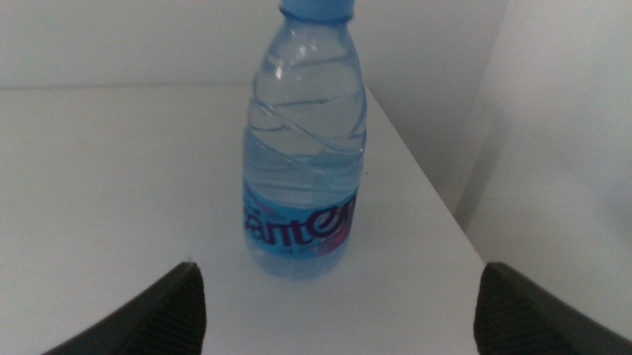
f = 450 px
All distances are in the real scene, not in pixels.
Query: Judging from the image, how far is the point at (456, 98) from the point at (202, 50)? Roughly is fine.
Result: 28cm
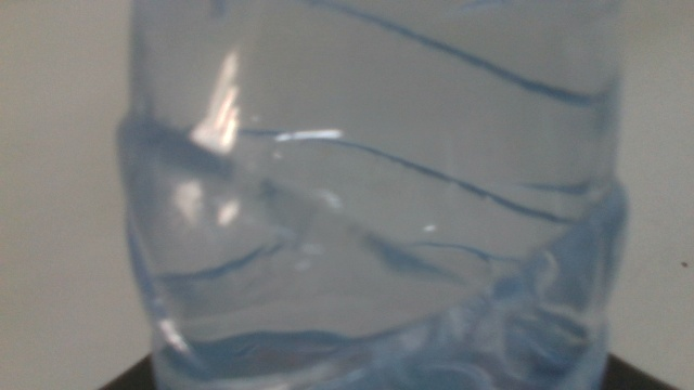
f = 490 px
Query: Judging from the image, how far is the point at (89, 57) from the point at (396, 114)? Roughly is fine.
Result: 20cm
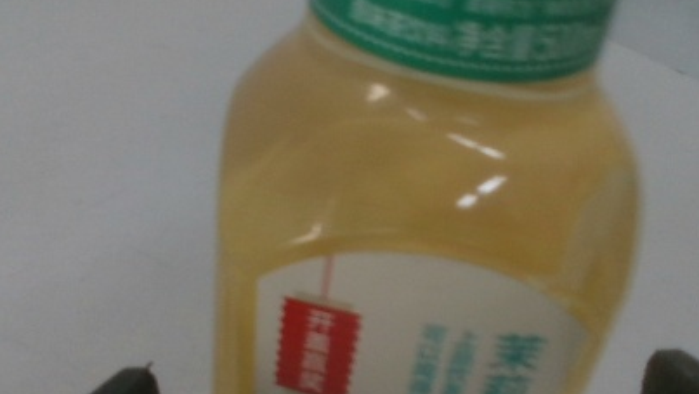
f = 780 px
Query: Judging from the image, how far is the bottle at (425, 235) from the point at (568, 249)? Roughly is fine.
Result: 6cm
